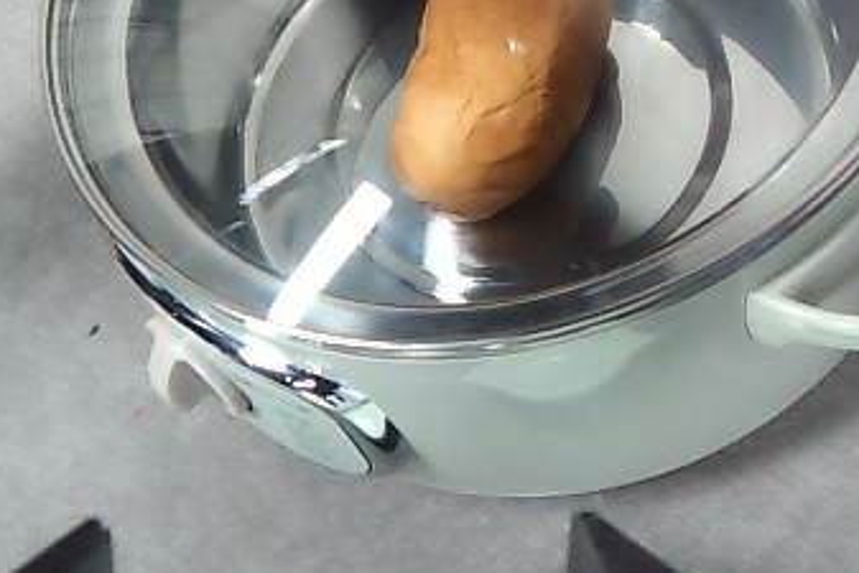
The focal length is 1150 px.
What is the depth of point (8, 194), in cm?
49.6
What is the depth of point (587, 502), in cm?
36.9
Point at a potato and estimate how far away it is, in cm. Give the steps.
Location: (503, 72)
Edge pixels: (418, 48), (592, 100)
Span in pixels = sqrt((592 - 418)**2 + (100 - 48)**2) = 182 px
Actual span ~ 5.5 cm
Distance = focal length * actual span / span in pixels = 1150 * 5.5 / 182 = 34.8 cm
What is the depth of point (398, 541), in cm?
38.2
